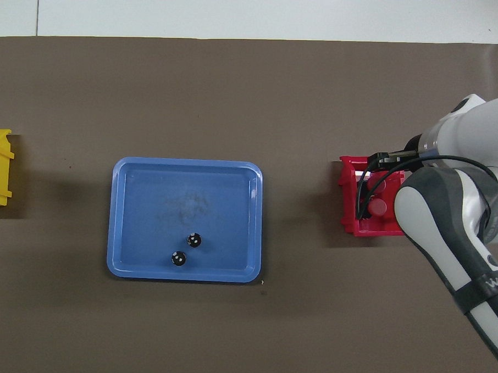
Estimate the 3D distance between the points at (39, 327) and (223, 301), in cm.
40.4
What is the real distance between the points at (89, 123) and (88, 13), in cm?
27.5
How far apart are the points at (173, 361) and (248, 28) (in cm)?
79.0
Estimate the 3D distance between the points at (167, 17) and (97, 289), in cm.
66.4
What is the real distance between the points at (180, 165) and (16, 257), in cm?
41.9
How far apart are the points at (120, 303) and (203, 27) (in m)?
0.676
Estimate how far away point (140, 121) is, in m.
0.879
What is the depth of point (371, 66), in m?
0.888
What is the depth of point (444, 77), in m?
0.886
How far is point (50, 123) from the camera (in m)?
0.878
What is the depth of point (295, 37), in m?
0.908
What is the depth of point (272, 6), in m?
0.916
